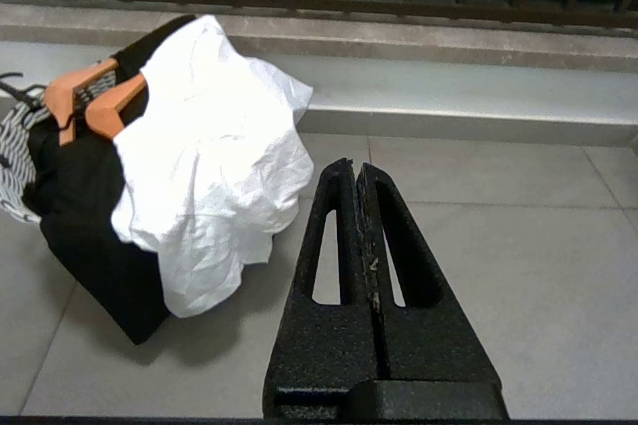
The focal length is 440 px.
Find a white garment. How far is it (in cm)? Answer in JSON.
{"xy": [213, 153], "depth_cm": 53.6}
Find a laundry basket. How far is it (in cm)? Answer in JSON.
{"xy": [9, 168], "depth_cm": 60.5}
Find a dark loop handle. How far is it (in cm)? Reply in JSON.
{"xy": [21, 96], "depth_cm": 65.6}
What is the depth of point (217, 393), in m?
0.70
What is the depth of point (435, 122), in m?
1.13
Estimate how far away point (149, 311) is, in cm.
63.3
